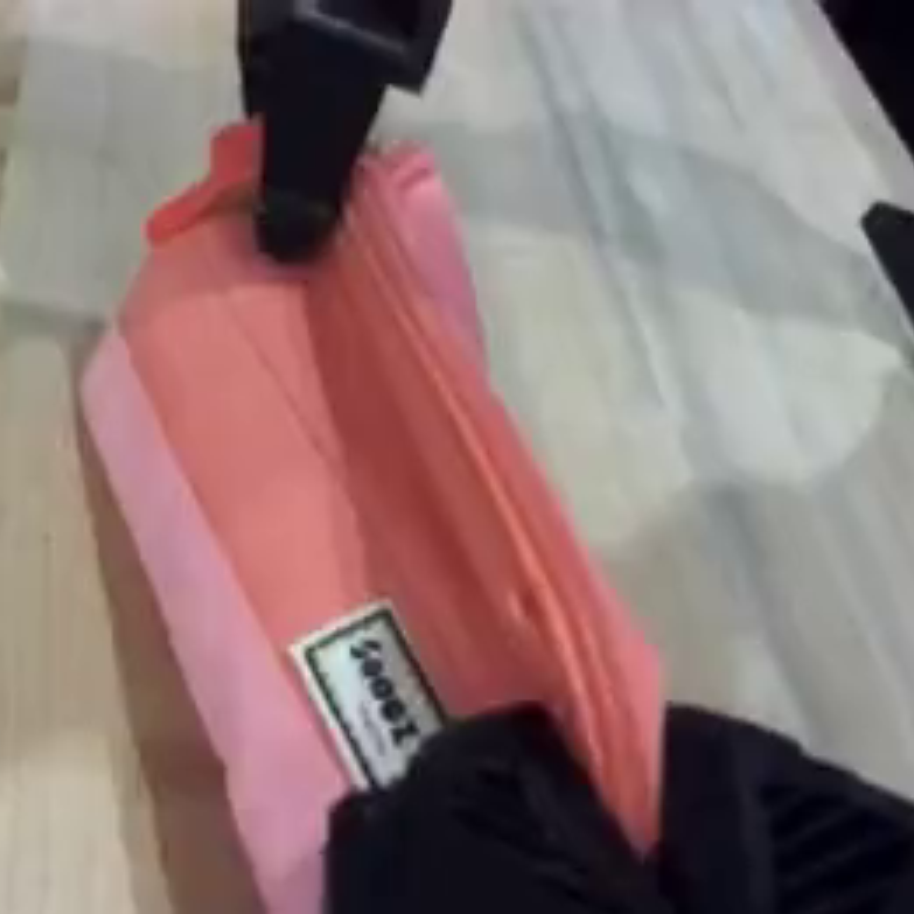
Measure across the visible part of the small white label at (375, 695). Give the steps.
True span ≈ 1.8 cm
Endpoints: (326, 719), (421, 674)
Span in the image = sqrt((421 - 326)^2 + (719 - 674)^2) = 105 px
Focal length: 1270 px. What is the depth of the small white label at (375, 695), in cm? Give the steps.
Distance = focal length * true span / span in the image = 1270 * 1.8 / 105 = 21.8 cm
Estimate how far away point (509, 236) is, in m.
0.469
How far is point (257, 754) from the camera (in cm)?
23.1
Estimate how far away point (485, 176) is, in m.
0.490
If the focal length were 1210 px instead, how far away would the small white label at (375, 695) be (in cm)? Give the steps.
Distance = focal length * true span / span in the image = 1210 * 1.8 / 105 = 20.7 cm
